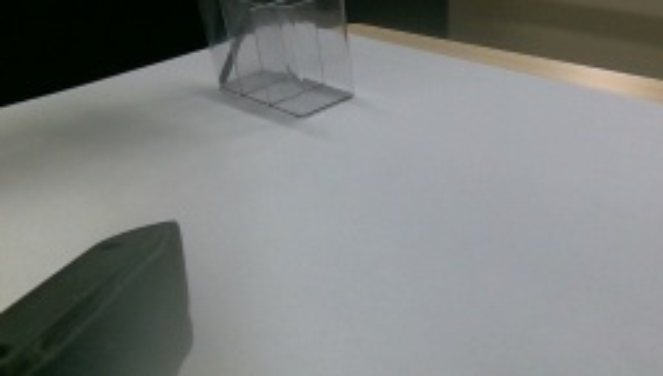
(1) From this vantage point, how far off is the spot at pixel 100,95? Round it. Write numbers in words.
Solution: fifty-six centimetres
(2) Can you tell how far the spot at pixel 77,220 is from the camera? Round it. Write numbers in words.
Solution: thirty-six centimetres
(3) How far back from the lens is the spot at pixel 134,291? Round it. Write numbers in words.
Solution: eight centimetres
